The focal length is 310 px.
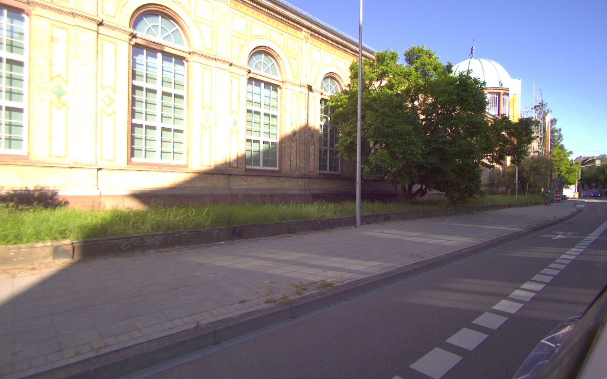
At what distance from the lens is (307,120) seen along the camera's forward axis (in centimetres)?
1699

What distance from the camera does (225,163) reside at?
45.0 ft

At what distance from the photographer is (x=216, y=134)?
44.0 feet

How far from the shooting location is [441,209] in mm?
15139

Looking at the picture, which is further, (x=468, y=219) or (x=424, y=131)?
(x=424, y=131)

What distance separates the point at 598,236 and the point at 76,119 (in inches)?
692

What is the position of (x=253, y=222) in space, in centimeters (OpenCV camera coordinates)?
(-116, 89, 791)

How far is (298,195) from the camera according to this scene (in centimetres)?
1632

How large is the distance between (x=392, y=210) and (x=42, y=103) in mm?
12526

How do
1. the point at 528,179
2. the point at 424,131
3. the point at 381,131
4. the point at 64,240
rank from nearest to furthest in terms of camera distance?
the point at 64,240 → the point at 381,131 → the point at 424,131 → the point at 528,179

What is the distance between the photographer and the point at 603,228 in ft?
41.8

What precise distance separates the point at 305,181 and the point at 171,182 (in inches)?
278

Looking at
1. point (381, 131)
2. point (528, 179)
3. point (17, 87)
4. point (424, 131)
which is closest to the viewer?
point (17, 87)

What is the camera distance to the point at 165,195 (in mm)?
11827

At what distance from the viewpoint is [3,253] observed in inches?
187

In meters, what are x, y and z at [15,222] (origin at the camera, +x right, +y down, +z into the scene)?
(-5.10, 0.63, 5.63)

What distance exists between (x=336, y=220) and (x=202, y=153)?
256 inches

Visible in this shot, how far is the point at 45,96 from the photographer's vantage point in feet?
31.6

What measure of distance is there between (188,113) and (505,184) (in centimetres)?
4215

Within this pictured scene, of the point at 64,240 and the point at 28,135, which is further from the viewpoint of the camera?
the point at 28,135

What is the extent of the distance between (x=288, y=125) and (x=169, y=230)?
10.6 meters

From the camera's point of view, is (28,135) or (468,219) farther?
(468,219)

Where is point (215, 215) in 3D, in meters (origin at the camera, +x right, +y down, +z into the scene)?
(-1.98, 0.68, 7.39)
